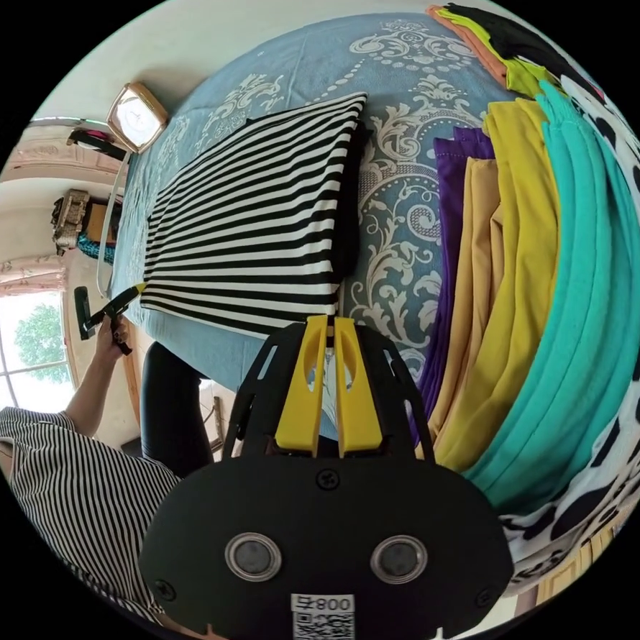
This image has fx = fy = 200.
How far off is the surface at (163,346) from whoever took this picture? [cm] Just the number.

41.7

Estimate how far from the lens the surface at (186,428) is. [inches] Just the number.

15.8

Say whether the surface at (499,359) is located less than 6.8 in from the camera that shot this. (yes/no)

Yes.

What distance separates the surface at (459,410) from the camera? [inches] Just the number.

4.3

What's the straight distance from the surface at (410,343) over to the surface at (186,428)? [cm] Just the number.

53.9

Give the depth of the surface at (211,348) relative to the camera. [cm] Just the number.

30.3

